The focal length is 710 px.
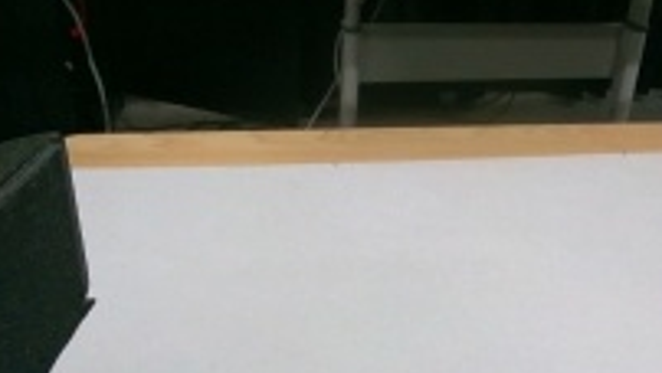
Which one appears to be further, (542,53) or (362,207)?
(542,53)

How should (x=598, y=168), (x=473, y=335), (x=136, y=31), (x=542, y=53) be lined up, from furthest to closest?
(x=136, y=31) > (x=542, y=53) > (x=598, y=168) > (x=473, y=335)

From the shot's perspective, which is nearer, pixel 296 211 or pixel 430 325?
pixel 430 325

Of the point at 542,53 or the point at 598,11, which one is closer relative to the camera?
the point at 542,53

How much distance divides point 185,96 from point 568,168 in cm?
188.7

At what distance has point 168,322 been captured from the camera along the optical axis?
0.323m

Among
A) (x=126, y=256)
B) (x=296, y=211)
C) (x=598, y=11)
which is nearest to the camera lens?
(x=126, y=256)

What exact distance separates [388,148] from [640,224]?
187 mm

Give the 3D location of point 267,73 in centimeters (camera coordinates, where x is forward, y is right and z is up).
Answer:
(220.0, -19.2, 34.7)

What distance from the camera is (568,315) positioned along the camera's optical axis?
33.0cm

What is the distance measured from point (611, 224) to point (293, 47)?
183.2cm

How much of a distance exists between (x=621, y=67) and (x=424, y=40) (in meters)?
0.484

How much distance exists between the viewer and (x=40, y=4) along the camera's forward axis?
4.644 ft

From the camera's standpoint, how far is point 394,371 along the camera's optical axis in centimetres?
29.6

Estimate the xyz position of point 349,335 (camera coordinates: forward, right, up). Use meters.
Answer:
(0.316, 0.008, -0.066)

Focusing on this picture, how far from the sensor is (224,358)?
0.303m

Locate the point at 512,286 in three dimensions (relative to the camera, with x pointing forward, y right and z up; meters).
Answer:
(0.351, 0.091, -0.050)

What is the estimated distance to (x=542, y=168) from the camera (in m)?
0.473

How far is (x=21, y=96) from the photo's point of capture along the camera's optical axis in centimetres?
147.3

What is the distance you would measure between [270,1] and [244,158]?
1.682 metres

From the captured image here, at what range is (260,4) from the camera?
2114 mm

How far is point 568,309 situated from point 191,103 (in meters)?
2.011

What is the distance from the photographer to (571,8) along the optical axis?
2360mm
